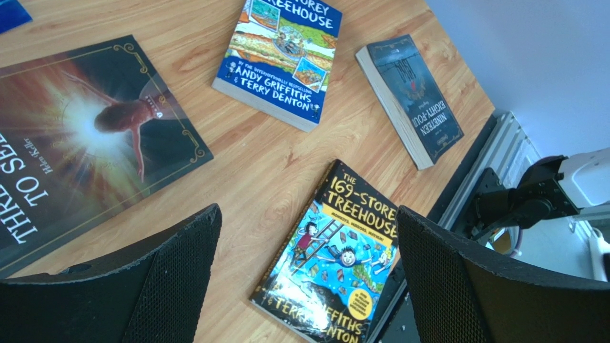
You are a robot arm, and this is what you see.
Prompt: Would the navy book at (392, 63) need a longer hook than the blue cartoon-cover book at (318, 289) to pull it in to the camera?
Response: yes

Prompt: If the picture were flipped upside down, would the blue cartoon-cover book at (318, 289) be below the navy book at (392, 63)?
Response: no

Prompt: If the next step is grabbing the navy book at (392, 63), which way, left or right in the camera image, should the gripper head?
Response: right

